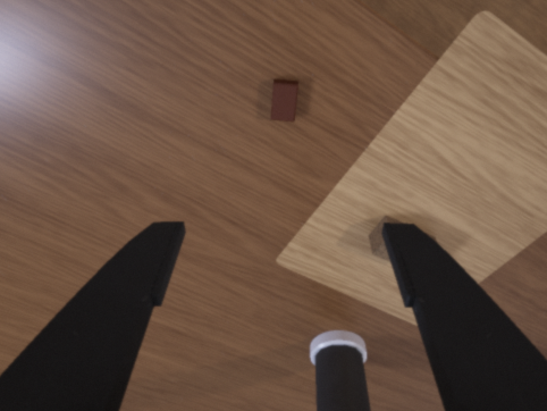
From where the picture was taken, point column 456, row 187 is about 44 cm away.
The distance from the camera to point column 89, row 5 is 35 cm.
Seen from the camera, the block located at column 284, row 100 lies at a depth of 37 cm.
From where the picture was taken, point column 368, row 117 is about 40 cm away.
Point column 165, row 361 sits 69 cm from the camera.
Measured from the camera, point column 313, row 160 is 43 cm away.
